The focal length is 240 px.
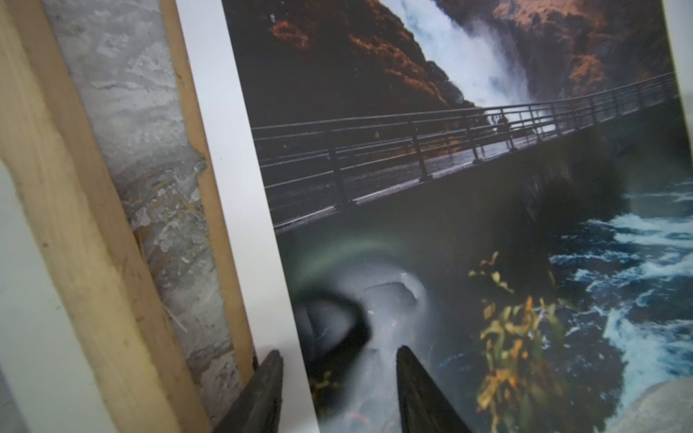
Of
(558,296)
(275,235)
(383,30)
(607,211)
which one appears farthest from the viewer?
(607,211)

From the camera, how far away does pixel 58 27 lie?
9.4 centimetres

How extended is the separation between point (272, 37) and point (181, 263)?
10.3 centimetres

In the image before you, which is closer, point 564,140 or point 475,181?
point 475,181

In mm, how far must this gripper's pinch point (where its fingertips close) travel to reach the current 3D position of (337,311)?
21

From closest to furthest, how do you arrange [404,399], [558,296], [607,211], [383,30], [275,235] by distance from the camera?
[404,399] < [275,235] < [383,30] < [558,296] < [607,211]

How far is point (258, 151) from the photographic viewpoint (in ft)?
0.350

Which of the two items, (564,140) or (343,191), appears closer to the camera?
(343,191)

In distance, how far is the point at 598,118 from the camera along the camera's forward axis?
18.2cm

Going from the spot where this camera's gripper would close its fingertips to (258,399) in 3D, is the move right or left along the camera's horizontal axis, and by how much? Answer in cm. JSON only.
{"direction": "left", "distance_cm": 2.2}

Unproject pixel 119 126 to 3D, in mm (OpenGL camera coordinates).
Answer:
(-88, 37, -97)

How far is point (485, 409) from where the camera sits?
13.0cm

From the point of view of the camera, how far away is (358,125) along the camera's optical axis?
122 mm

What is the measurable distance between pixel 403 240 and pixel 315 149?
6.0cm

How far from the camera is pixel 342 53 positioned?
0.123 m

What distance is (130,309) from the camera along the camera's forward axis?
0.076 meters

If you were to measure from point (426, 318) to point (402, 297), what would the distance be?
0.057 ft

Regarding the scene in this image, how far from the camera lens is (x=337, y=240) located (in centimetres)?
11.3

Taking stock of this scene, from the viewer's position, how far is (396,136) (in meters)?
0.128

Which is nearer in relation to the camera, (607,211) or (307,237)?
(307,237)

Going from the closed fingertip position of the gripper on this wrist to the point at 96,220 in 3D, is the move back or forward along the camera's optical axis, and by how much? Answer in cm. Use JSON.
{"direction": "back", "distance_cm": 1.7}

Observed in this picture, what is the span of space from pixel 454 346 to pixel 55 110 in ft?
0.615

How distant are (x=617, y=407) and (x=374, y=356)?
0.601ft

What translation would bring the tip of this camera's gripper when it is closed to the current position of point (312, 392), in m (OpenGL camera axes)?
(-0.011, -0.017, -0.011)

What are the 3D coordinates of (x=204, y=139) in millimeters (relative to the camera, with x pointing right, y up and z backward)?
(-57, 33, -103)

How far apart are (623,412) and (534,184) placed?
6.17 inches

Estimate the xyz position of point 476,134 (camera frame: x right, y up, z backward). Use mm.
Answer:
(83, 50, -146)
